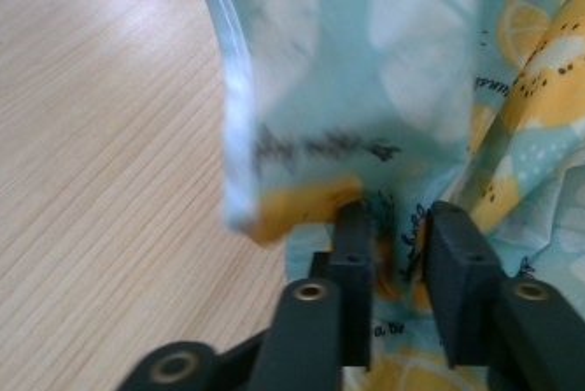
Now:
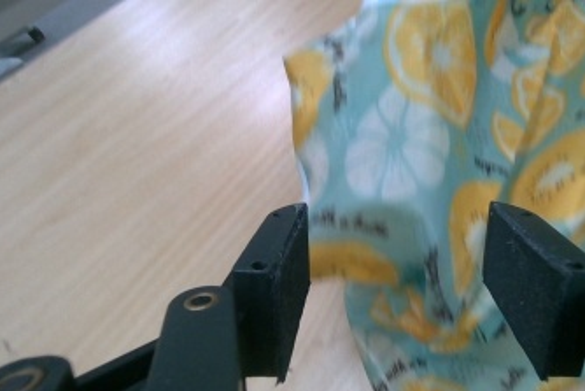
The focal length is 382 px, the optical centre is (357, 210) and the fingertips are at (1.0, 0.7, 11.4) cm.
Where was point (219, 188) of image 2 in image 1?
[140, 107]
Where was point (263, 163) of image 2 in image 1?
[190, 82]
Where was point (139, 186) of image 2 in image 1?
[37, 110]
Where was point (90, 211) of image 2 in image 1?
out of view
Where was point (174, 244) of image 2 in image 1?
[77, 181]
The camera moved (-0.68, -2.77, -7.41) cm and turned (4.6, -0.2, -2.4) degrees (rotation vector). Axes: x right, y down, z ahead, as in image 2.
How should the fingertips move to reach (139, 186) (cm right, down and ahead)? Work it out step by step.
In image 1: (37, 110)
Lens distortion: small
Without the rotation = (37, 110) rotated by (-4.6, 0.2, 2.4) degrees = (49, 130)
Shift in x = 49 - 139 = -90 px
Pixels from centre = 49 - 357 = -308 px
Depth = (focal length * move right - pixels from centre * move ahead) / shift = (382 * (-0.68) - (-308) * (-7.41)) / (-90) = (-259.76 - 2282.28) / (-90) = -2542.04 / (-90) = 28.2 cm
Right of the camera: about -16.3 cm
Down from the camera: about -1.8 cm
From the fingertips = (right, down, depth) - fingertips = (-16.3, -1.8, 28.2) - (1.0, 0.7, 11.4) = (-17.3, -2.5, 16.8) cm
If I closed now, would that point be between the fingertips? no
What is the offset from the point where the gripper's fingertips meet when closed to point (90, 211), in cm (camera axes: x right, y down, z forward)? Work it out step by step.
In image 1: out of view, so can't triangulate
Depth by eye: about 28.2 cm
Right of the camera: about -20.0 cm
Down from the camera: about 0.0 cm
From the fingertips = (right, down, depth) - fingertips = (-20.0, 0.0, 28.2) - (1.0, 0.7, 11.4) = (-21.0, -0.7, 16.8) cm
If I closed now, would that point be between the fingertips? no
